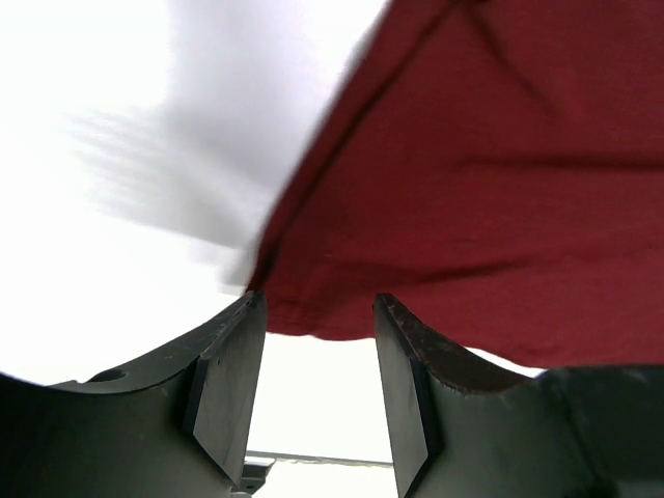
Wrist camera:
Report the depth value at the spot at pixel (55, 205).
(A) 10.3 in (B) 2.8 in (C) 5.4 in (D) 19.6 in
(C)
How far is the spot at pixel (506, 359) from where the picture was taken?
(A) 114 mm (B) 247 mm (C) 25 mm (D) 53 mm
(B)
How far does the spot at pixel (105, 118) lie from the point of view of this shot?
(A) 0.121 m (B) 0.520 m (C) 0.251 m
(A)
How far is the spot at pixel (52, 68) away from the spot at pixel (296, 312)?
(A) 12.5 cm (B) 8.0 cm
(A)
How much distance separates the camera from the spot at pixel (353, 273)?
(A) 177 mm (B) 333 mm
(A)
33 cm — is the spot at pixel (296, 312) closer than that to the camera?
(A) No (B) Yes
(B)
